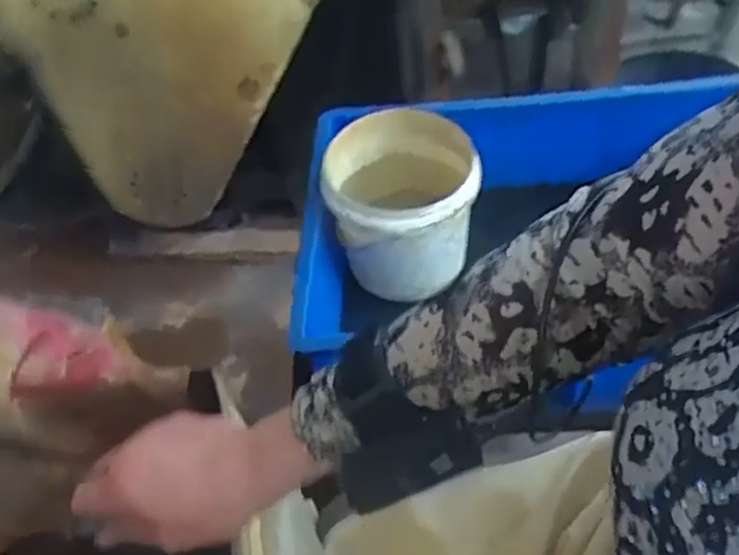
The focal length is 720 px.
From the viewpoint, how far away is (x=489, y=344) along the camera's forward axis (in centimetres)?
36.8

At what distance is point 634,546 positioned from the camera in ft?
0.777

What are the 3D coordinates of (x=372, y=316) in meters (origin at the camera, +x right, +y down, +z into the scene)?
(0.004, 0.041, 0.771)

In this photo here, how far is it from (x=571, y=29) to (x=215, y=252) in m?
1.269

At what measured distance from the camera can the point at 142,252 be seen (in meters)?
1.837

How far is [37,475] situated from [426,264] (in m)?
0.406

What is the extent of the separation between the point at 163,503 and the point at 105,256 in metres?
1.508

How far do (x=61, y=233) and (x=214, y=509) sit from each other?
4.884 ft

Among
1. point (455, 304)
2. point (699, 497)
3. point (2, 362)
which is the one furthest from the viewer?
point (2, 362)

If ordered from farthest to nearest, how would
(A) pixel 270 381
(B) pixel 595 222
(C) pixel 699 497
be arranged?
(A) pixel 270 381 → (B) pixel 595 222 → (C) pixel 699 497

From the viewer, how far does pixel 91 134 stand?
1463 mm

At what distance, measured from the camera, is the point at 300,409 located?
413mm

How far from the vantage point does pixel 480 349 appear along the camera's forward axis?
0.369 meters

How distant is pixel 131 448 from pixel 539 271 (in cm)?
26.9

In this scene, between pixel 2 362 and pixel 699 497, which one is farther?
pixel 2 362

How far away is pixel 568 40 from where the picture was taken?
2.275 metres

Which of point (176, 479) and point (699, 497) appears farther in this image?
point (176, 479)

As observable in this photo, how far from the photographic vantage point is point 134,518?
1.402 feet

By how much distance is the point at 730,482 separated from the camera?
216 millimetres

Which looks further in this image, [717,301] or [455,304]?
[455,304]

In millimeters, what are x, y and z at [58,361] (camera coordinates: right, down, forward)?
(-230, 62, 545)

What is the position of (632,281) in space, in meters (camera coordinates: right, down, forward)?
(0.118, 0.002, 0.319)

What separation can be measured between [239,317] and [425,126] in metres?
0.992
